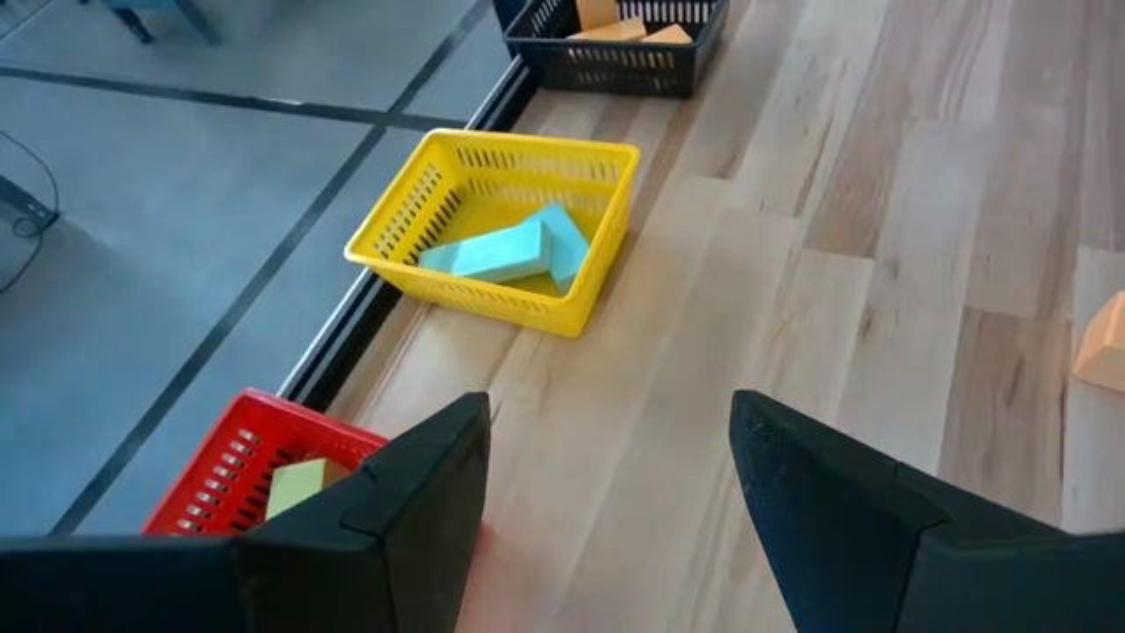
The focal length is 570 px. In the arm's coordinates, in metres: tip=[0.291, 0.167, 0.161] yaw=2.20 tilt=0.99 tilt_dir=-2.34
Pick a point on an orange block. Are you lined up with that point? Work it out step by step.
Orange block: pixel (1099, 363)
Spot straight below the gripper: (694, 591)
Error right in the picture ~ 0.182 m
Error up in the picture ~ 0.079 m
Picture right, in the arm's axes = (cos(yaw), sin(yaw)) = (cos(2.20), sin(2.20)) = (-0.589, 0.808)
Picture up, in the arm's axes = (-sin(yaw), cos(yaw)) = (-0.808, -0.589)
Move = error right * picture right + error up * picture up = 0.182 * (-0.589, 0.808) + 0.079 * (-0.808, -0.589) = (-0.171, 0.101) m
Goal = tip + move = (0.291, 0.167) + (-0.171, 0.101) = (0.120, 0.268) m
Length of the move = sqrt((-0.171)**2 + 0.101**2) = 0.199 m
Lined up (within 0.02 m)? 0.199 >= 0.02, so no
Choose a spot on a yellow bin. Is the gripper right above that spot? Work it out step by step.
Yellow bin: pixel (479, 178)
Spot straight below the gripper: (694, 591)
Error right in the picture ~ -0.113 m
Error up in the picture ~ 0.265 m
Picture right, in the arm's axes = (cos(yaw), sin(yaw)) = (cos(2.20), sin(2.20)) = (-0.589, 0.808)
Picture up, in the arm's axes = (-sin(yaw), cos(yaw)) = (-0.808, -0.589)
Move = error right * picture right + error up * picture up = -0.113 * (-0.589, 0.808) + 0.265 * (-0.808, -0.589) = (-0.148, -0.247) m
Goal = tip + move = (0.291, 0.167) + (-0.148, -0.247) = (0.143, -0.080) m
Length of the move = sqrt((-0.148)**2 + (-0.247)**2) = 0.288 m
Lined up (within 0.02 m)? 0.288 >= 0.02, so no
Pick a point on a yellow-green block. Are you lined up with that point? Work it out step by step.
Yellow-green block: pixel (303, 477)
Spot straight below the gripper: (694, 591)
Error right in the picture ~ -0.189 m
Error up in the picture ~ 0.056 m
Picture right, in the arm's axes = (cos(yaw), sin(yaw)) = (cos(2.20), sin(2.20)) = (-0.589, 0.808)
Picture up, in the arm's axes = (-sin(yaw), cos(yaw)) = (-0.808, -0.589)
Move = error right * picture right + error up * picture up = -0.189 * (-0.589, 0.808) + 0.056 * (-0.808, -0.589) = (0.066, -0.186) m
Goal = tip + move = (0.291, 0.167) + (0.066, -0.186) = (0.357, -0.019) m
Length of the move = sqrt(0.066**2 + (-0.186)**2) = 0.197 m
Lined up (within 0.02 m)? 0.197 >= 0.02, so no
